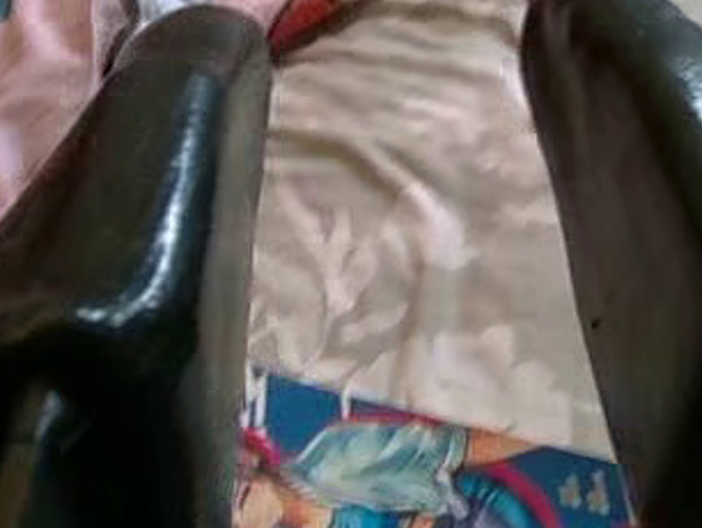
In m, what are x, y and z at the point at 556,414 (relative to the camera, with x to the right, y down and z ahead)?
(0.085, 0.062, 0.386)

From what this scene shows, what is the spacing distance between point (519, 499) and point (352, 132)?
8.54 inches

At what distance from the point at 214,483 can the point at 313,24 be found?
0.476 m

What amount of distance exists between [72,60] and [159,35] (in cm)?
39.5

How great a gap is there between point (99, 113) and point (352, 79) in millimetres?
445

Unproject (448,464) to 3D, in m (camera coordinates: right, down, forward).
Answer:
(0.038, 0.077, 0.365)

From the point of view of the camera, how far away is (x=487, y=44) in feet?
1.697

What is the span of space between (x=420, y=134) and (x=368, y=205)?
0.054 m

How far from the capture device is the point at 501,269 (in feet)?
1.416

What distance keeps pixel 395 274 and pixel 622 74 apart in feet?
1.192

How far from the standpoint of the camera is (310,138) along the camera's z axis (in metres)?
0.488

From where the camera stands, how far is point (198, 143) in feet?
0.232

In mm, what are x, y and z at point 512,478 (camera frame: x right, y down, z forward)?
(62, 81, 358)

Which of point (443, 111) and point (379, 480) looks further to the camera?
point (443, 111)

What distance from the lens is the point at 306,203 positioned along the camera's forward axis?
0.464 metres

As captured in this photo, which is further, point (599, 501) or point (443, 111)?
point (443, 111)

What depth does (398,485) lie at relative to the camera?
0.364 m

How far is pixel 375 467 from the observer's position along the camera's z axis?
36.9 cm

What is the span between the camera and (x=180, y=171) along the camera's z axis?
0.229ft

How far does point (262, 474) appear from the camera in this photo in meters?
0.373
